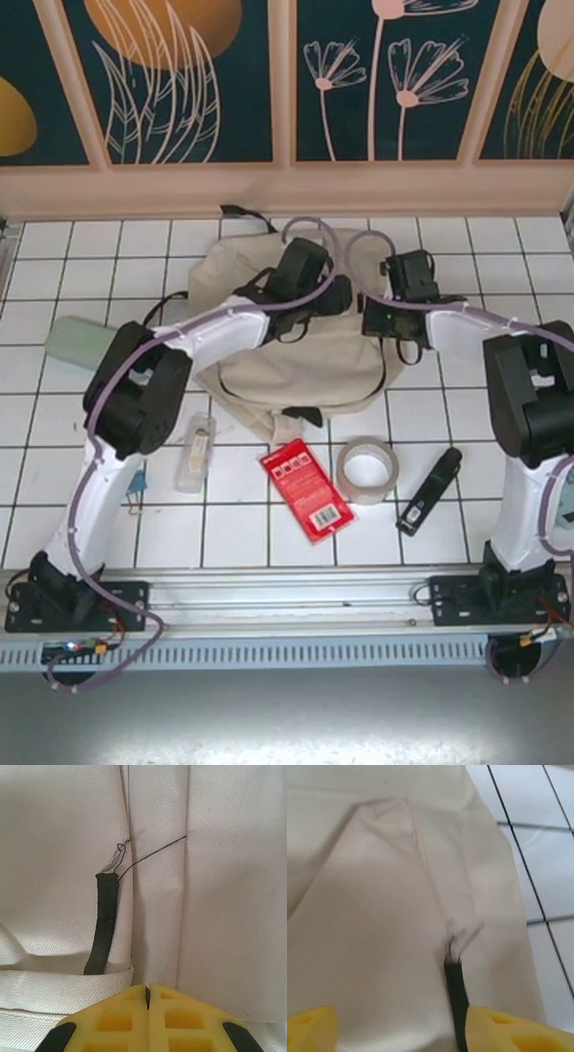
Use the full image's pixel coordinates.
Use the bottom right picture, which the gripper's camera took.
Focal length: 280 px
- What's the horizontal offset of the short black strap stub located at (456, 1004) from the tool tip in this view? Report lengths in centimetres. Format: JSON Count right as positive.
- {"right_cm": 3}
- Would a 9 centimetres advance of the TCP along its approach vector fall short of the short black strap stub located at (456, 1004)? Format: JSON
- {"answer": false}
